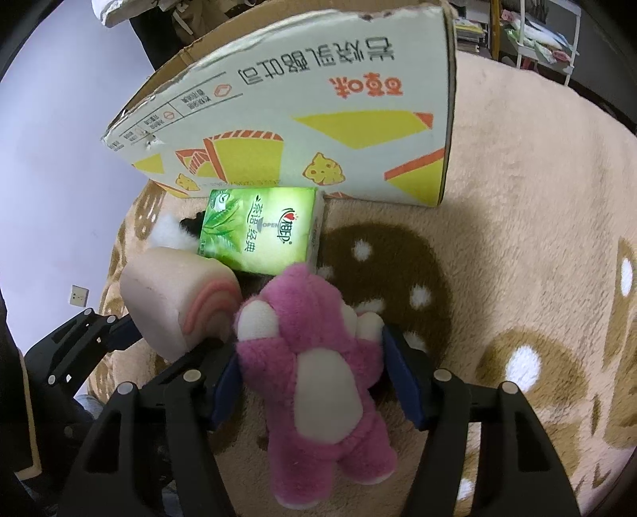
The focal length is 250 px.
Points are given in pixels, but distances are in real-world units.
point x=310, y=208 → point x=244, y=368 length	0.086 m
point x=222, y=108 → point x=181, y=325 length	0.099 m
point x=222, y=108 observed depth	0.089 m
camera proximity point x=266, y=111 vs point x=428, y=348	point x=266, y=111
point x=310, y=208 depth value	0.129 m
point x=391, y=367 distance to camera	0.096 m
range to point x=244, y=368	0.091 m
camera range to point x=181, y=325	0.093 m
